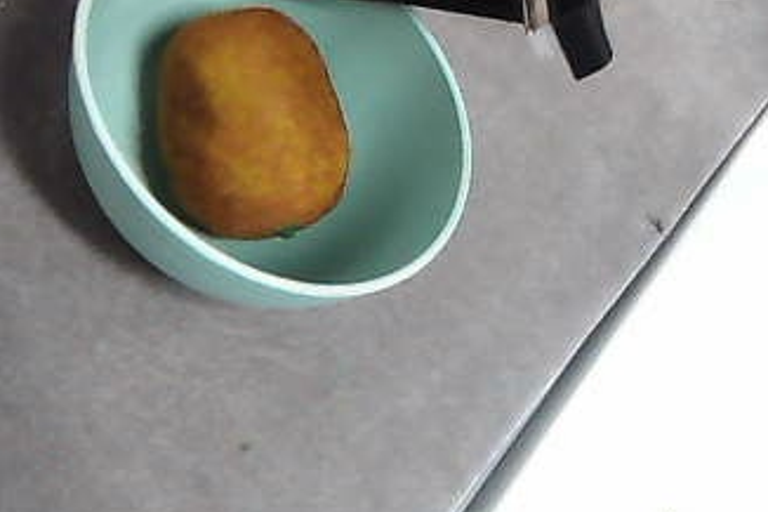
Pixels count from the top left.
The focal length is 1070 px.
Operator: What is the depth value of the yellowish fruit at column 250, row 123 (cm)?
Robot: 30.0 cm
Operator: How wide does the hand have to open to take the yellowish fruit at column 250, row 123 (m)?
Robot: 0.055 m
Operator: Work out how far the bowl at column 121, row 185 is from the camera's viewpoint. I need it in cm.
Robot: 26.7 cm
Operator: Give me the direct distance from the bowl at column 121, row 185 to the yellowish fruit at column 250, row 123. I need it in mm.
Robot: 48 mm
